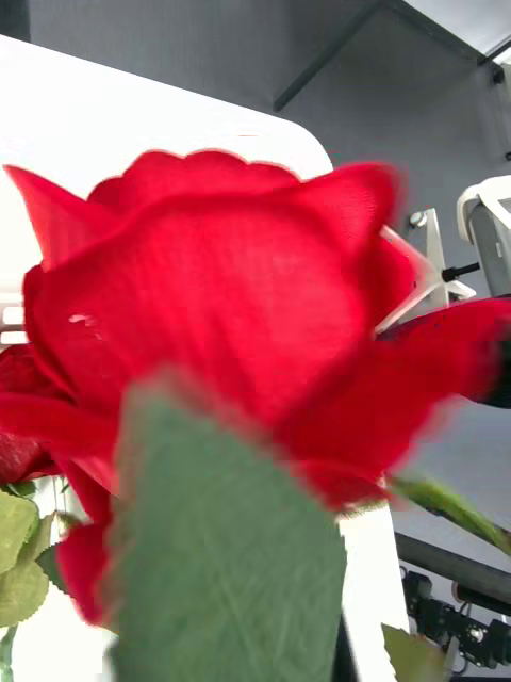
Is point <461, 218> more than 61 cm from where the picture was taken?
yep
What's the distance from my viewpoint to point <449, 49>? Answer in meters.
Looks like 2.220 m.
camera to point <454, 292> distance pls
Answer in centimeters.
Close to 159.9 cm.
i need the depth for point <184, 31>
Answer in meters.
Looks like 1.268 m.
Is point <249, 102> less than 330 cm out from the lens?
yep
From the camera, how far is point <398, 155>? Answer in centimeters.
It's 179.8 cm away.
